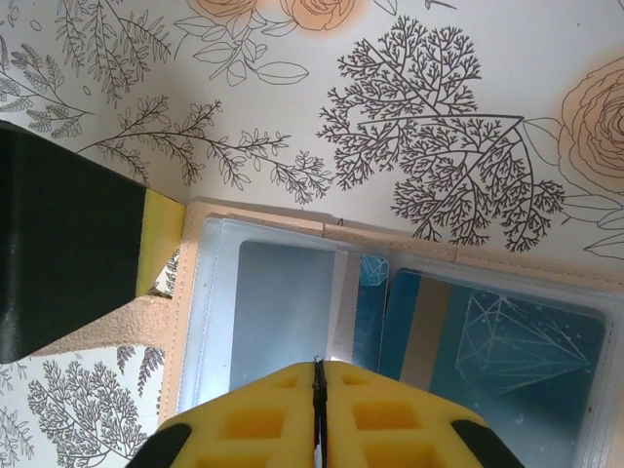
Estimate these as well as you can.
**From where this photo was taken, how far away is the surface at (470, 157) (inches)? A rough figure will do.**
5 in

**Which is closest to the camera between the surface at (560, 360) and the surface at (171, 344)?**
the surface at (560, 360)

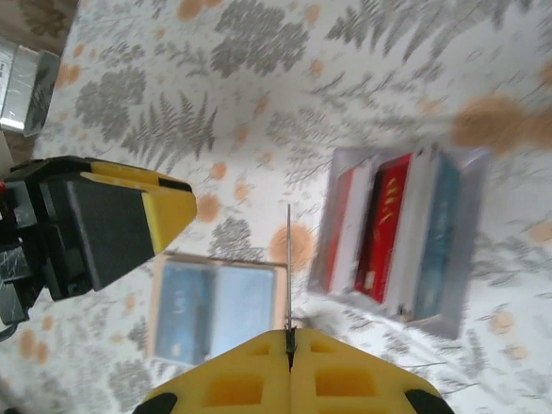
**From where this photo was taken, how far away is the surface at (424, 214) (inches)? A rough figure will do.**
7 in

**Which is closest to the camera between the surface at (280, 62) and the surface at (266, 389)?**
the surface at (266, 389)

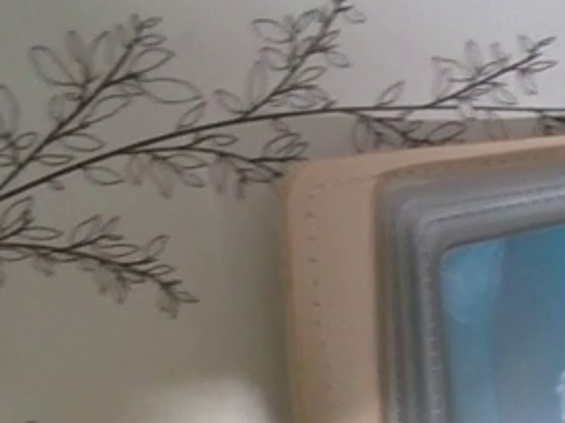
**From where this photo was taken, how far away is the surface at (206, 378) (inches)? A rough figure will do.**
4 in

